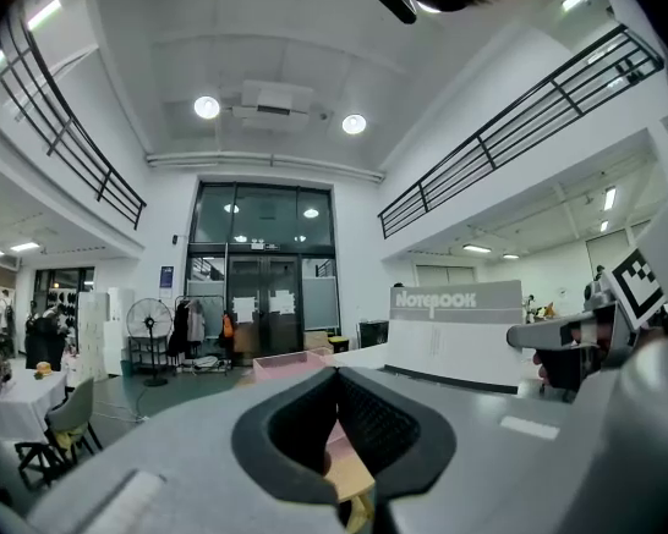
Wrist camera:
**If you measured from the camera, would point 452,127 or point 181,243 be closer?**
point 452,127

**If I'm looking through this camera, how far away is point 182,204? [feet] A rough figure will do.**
11 feet

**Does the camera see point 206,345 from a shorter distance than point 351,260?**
yes

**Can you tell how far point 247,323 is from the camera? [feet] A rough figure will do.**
11 feet

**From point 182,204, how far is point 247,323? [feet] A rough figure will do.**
10 feet

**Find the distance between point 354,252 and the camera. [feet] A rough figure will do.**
15 feet

